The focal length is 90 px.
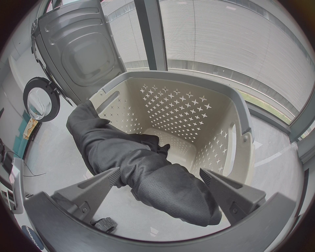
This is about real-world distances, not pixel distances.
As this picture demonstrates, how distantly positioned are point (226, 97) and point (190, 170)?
34.4 cm

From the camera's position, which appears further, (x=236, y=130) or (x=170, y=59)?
(x=170, y=59)

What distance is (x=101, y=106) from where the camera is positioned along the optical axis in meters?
0.252

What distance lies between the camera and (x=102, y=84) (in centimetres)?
41.2

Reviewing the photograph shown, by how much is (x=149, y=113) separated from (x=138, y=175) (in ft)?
1.089

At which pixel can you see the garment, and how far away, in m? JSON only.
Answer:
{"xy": [154, 177], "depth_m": 0.099}

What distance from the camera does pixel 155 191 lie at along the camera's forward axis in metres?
0.086

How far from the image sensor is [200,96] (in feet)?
0.687

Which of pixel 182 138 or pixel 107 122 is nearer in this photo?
pixel 107 122

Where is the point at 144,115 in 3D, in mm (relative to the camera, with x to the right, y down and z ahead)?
(-70, -51, 433)

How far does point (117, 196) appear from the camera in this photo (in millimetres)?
336

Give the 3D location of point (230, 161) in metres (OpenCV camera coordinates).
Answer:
(0.123, 0.061, 0.112)

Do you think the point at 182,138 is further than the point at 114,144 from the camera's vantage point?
Yes

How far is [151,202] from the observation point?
0.283 feet

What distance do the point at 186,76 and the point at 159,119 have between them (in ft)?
0.835

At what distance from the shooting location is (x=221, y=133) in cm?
18.3

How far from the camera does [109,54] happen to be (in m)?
0.369
